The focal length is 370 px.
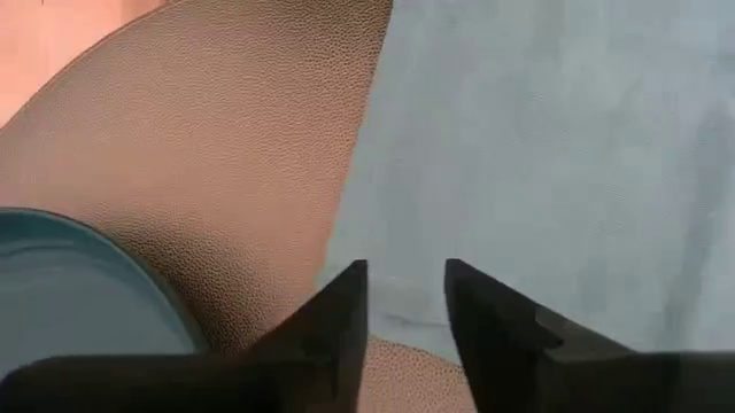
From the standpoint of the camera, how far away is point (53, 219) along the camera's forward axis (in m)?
0.15

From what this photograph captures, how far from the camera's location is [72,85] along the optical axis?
0.18m

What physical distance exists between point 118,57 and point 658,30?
0.758ft

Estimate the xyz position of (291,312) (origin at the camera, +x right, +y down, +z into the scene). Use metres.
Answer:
(-0.030, 0.041, 0.145)

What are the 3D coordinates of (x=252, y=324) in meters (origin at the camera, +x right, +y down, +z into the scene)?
(-0.046, 0.046, 0.147)

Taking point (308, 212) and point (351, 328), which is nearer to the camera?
point (351, 328)

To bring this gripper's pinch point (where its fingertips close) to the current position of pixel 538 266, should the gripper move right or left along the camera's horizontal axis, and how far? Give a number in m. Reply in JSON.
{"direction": "right", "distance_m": 0.049}

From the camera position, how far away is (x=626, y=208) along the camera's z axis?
12.8 cm

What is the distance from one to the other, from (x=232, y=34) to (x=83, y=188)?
0.10m

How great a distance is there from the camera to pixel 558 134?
13.6 cm

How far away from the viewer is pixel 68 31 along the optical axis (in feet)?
0.61

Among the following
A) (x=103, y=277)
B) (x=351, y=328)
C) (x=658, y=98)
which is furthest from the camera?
(x=103, y=277)

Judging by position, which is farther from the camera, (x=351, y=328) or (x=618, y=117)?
(x=618, y=117)

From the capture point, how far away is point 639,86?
0.13m

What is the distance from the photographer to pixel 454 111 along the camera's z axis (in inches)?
5.67

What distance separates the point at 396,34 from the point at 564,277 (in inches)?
4.47

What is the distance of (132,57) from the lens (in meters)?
0.18

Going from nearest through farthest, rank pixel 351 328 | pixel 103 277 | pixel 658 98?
pixel 351 328, pixel 658 98, pixel 103 277

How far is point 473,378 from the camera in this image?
8.4 centimetres

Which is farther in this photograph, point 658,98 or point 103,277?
point 103,277

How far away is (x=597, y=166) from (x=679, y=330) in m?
0.06

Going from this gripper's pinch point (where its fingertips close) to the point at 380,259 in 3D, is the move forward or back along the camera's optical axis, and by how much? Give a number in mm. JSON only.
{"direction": "forward", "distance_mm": 32}

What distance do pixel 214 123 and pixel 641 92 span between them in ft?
0.56

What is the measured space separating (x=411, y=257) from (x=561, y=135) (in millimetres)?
71

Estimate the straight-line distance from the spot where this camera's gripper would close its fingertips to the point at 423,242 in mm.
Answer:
32

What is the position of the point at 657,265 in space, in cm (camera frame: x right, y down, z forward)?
(9.7, 1.9, 12.4)

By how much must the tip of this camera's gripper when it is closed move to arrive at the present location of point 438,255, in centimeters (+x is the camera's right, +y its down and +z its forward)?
(1.5, -0.1, 2.8)
